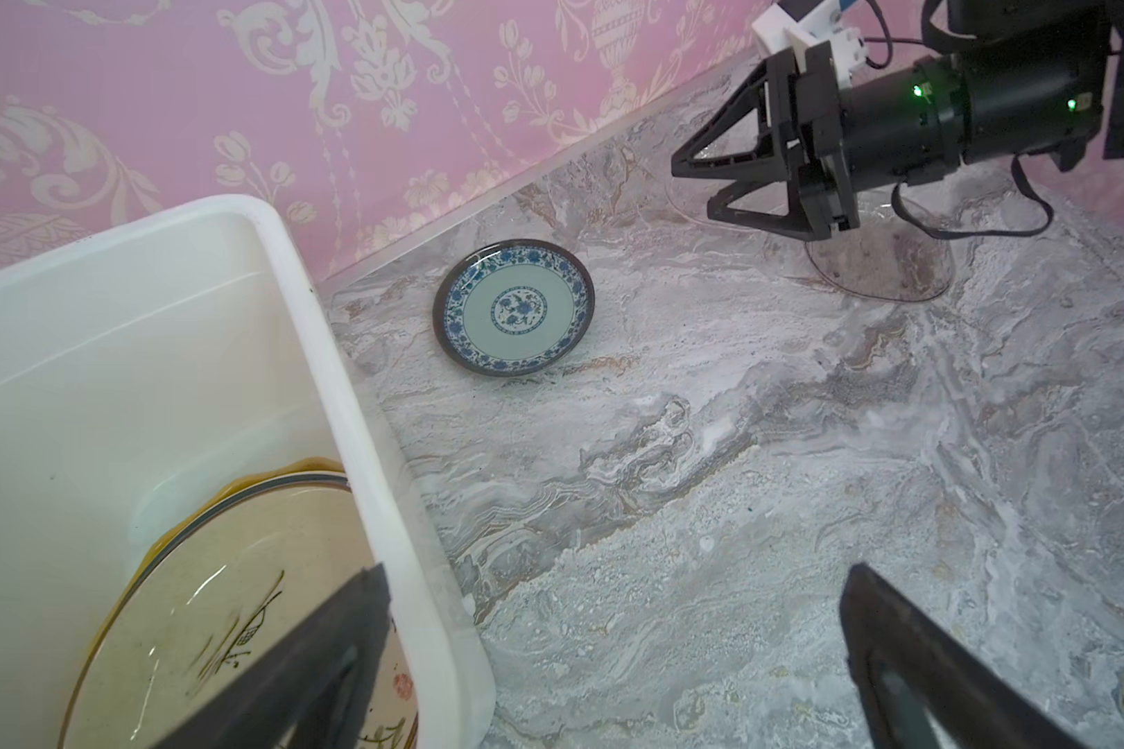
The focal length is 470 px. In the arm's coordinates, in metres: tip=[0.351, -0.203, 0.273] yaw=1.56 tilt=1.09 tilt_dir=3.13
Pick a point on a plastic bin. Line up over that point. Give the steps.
Plastic bin: pixel (291, 254)
Spot straight below the gripper: (615, 654)
Gap right in the picture ~ -0.177 m
Gap up in the picture ~ 0.166 m
Picture right, in the arm's axes = (cos(yaw), sin(yaw)) = (cos(1.56), sin(1.56)) = (0.011, 1.000)
Picture up, in the arm's axes = (-sin(yaw), cos(yaw)) = (-1.000, 0.011)
Move = gap right * picture right + gap up * picture up = -0.177 * (0.011, 1.000) + 0.166 * (-1.000, 0.011) = (-0.168, -0.175) m
New position = tip + move = (0.351, -0.203) + (-0.168, -0.175) = (0.183, -0.378) m
Length of the move = sqrt((-0.168)**2 + (-0.175)**2) = 0.243 m
Lined up before the move (within 0.02 m)? 0.243 >= 0.02, so no
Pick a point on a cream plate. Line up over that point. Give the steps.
Cream plate: pixel (226, 588)
Spot straight below the gripper: (615, 654)
Gap right in the picture ~ -0.227 m
Gap up in the picture ~ 0.029 m
Picture right, in the arm's axes = (cos(yaw), sin(yaw)) = (cos(1.56), sin(1.56)) = (0.011, 1.000)
Picture up, in the arm's axes = (-sin(yaw), cos(yaw)) = (-1.000, 0.011)
Move = gap right * picture right + gap up * picture up = -0.227 * (0.011, 1.000) + 0.029 * (-1.000, 0.011) = (-0.031, -0.227) m
New position = tip + move = (0.351, -0.203) + (-0.031, -0.227) = (0.320, -0.430) m
Length of the move = sqrt((-0.031)**2 + (-0.227)**2) = 0.229 m
Lined up before the move (within 0.02 m)? 0.229 >= 0.02, so no
